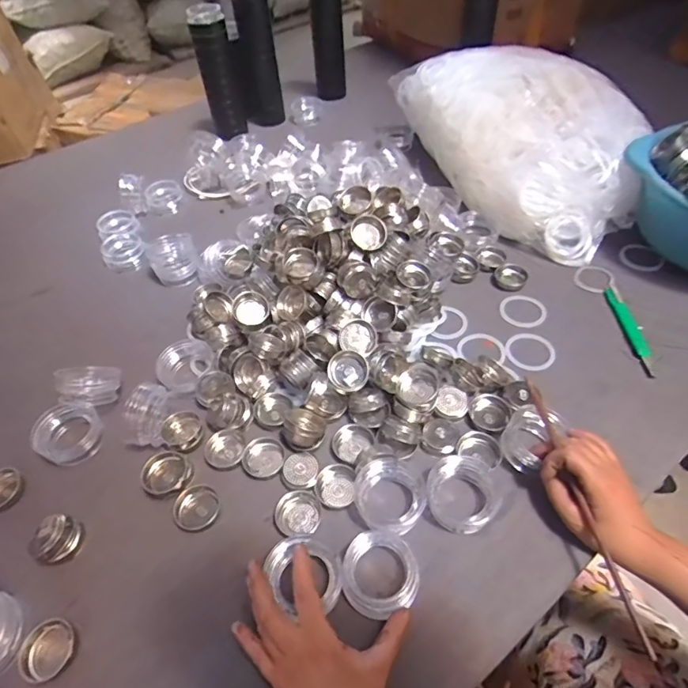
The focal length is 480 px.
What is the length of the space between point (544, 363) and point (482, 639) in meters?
0.315

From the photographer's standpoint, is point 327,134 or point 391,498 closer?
point 391,498

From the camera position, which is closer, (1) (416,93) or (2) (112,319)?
(2) (112,319)

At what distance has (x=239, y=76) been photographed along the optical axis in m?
0.953

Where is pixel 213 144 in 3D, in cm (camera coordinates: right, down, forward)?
(-23.6, -36.2, 86.1)

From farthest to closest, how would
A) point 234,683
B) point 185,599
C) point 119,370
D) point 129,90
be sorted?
point 129,90 > point 119,370 > point 185,599 > point 234,683

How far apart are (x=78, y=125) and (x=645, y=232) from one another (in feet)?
6.973

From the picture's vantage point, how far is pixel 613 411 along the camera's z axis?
536mm

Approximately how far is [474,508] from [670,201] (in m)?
0.480

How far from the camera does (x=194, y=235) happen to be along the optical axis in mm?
867

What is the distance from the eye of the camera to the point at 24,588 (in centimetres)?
44.5

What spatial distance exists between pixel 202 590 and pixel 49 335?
1.466ft

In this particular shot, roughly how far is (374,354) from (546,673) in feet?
1.283

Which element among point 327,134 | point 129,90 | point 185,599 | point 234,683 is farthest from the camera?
point 129,90

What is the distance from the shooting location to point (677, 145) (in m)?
0.646

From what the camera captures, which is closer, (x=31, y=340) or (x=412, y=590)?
(x=412, y=590)

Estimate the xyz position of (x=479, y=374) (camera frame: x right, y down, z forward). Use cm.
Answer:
(15.5, 3.5, 54.3)

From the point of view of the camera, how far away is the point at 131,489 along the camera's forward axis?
508 millimetres

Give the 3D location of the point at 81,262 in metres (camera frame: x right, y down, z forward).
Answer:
(-0.419, -0.130, 0.760)

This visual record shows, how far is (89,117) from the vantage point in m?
1.999

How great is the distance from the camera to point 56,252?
78.4 centimetres

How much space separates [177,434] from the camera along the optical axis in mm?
532

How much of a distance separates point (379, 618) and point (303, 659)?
0.085 metres
